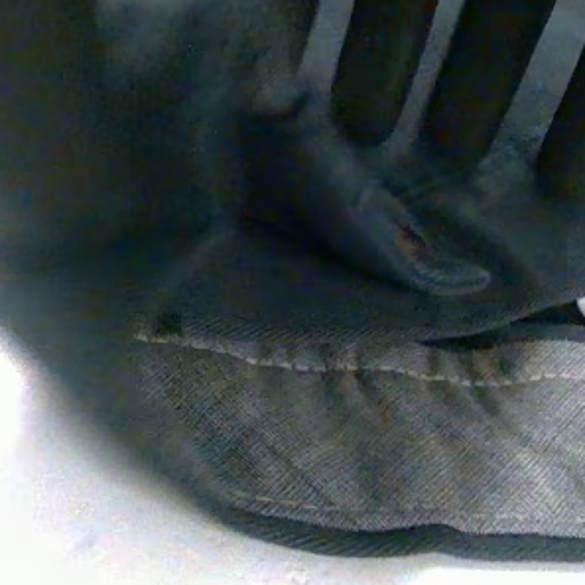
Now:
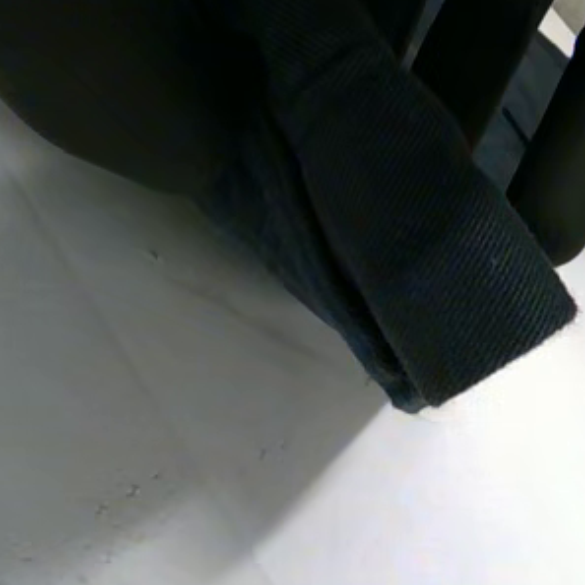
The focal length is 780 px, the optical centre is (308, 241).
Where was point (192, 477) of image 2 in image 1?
out of view
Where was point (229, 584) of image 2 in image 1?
out of view
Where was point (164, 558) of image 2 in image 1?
out of view
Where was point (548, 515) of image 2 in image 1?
out of view
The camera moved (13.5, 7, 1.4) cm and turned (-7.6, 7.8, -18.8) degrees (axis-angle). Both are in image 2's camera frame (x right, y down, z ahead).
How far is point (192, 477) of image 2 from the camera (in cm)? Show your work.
Same point in image 1: out of view, so can't triangulate
Estimated depth ≈ 15.3 cm
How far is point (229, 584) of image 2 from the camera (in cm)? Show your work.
Same point in image 1: out of view, so can't triangulate
Estimated depth ≈ 14.4 cm
